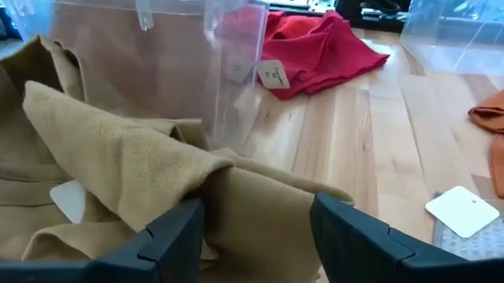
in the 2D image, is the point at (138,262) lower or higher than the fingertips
In the 2D image, the point at (138,262) appears lower than the fingertips.
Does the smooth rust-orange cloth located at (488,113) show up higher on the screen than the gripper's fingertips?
Yes.
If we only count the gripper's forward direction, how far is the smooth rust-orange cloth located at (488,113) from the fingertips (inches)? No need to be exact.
Close to 9 inches.
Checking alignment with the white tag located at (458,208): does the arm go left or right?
Easy: right.
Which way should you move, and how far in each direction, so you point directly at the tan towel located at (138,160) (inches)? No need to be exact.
Slide 2 inches left and 1 inch up.
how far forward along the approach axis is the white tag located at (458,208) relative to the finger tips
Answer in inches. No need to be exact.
That'd be 4 inches.
